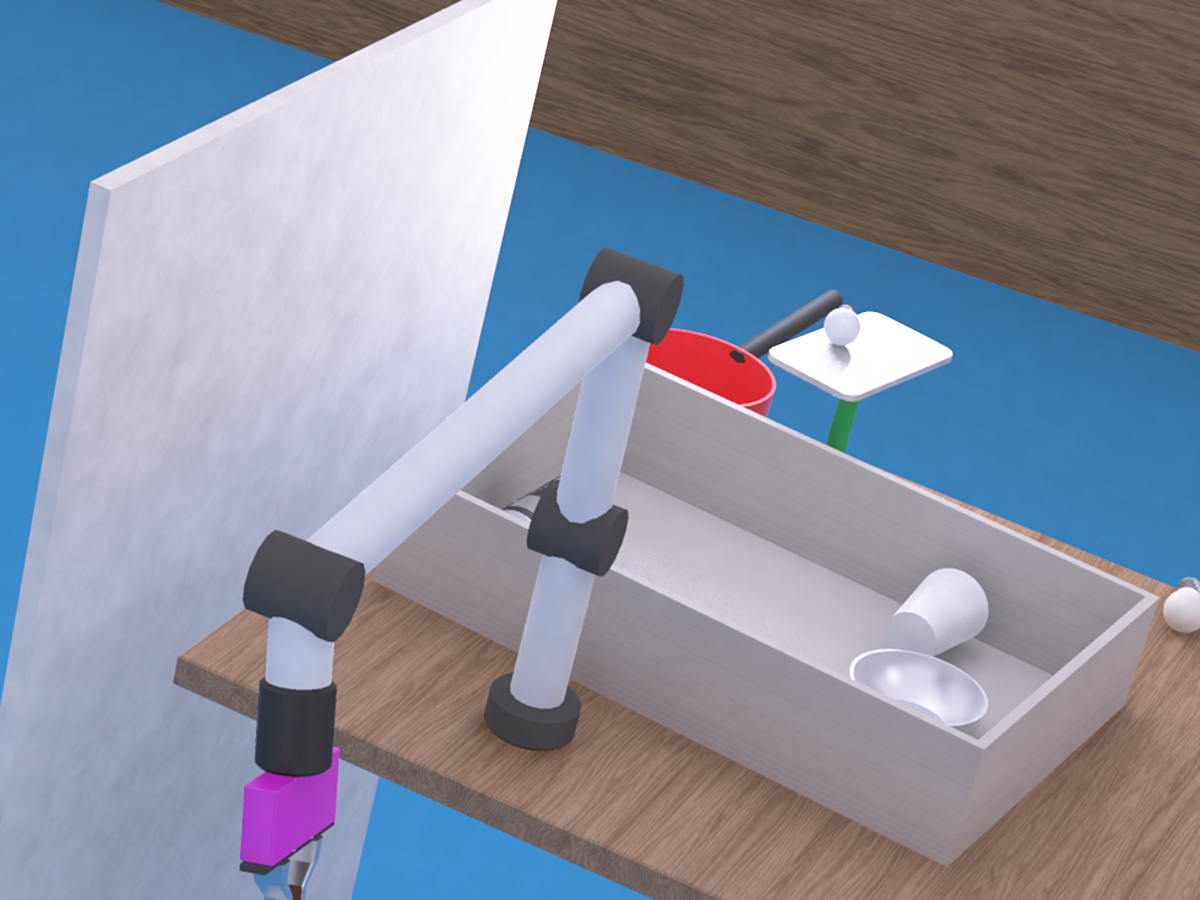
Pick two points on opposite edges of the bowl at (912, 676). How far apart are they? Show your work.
True size ≈ 12.3 cm
Opposite edges: (864, 653), (985, 712)
Size in the image = √((985 - 864)² + (712 - 653)²) = 135 px
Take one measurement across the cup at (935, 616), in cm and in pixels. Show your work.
True size ≈ 6.4 cm
Opposite edges: (913, 594), (961, 642)
Size in the image = √((961 - 913)² + (642 - 594)²) = 68 px
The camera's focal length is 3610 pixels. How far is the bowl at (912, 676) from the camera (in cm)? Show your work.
Depth = focal length · true size / size in the image = 3610 · 12.3 / 135 = 328.9 cm
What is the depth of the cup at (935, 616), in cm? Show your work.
Depth = focal length · true size / size in the image = 3610 · 6.4 / 68 = 339.8 cm
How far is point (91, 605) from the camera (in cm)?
324.4
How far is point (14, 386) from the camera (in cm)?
549.6
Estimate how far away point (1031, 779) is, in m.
3.21
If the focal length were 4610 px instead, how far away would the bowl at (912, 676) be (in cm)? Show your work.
Depth = focal length · true size / size in the image = 4610 · 12.3 / 135 = 420.0 cm
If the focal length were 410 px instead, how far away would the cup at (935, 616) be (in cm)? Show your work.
Depth = focal length · true size / size in the image = 410 · 6.4 / 68 = 38.6 cm
